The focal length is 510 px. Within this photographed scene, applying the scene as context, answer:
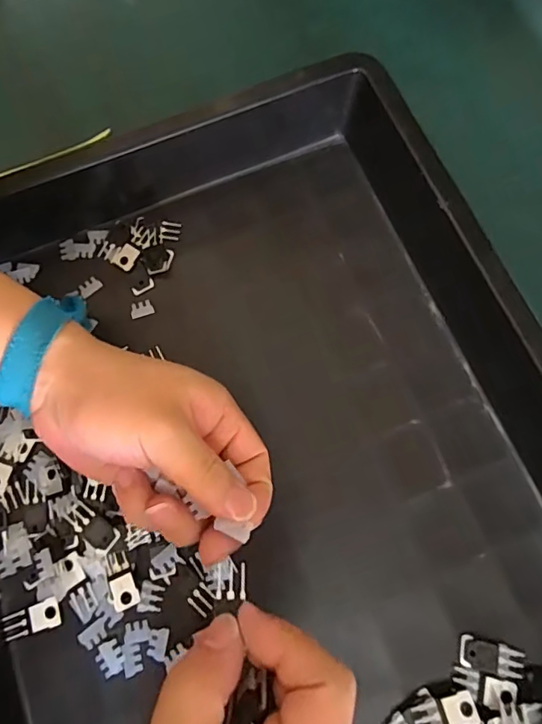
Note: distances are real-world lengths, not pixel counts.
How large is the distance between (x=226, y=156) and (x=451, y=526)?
0.287m

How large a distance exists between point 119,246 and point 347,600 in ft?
0.900

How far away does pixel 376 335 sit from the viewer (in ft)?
1.199

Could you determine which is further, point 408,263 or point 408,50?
point 408,50

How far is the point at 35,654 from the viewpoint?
31.9cm

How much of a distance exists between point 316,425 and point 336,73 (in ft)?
0.775

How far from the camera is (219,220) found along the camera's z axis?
36.9 cm

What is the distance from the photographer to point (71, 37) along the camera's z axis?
430 millimetres

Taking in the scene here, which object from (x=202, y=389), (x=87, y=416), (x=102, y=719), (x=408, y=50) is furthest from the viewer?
(x=408, y=50)

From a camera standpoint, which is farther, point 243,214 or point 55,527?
point 243,214

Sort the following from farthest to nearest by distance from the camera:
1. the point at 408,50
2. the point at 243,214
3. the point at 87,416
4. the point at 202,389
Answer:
the point at 408,50 > the point at 243,214 > the point at 202,389 > the point at 87,416

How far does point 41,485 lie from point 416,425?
246 mm

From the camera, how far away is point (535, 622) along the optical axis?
0.336 m

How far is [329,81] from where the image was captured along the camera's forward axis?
32.5 centimetres

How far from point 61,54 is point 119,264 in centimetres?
23.9

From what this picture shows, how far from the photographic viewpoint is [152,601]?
1.071 feet

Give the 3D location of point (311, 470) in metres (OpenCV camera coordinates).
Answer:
(0.025, 0.068, 0.359)

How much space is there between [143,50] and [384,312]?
32.4cm

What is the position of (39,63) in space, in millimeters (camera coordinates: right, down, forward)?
(-213, -275, 425)

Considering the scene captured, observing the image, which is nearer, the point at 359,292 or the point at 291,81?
the point at 291,81

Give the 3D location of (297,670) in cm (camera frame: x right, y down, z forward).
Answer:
(0.9, 11.2, 21.2)

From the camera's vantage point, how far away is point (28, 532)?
33.1 cm

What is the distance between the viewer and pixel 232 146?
0.352 meters
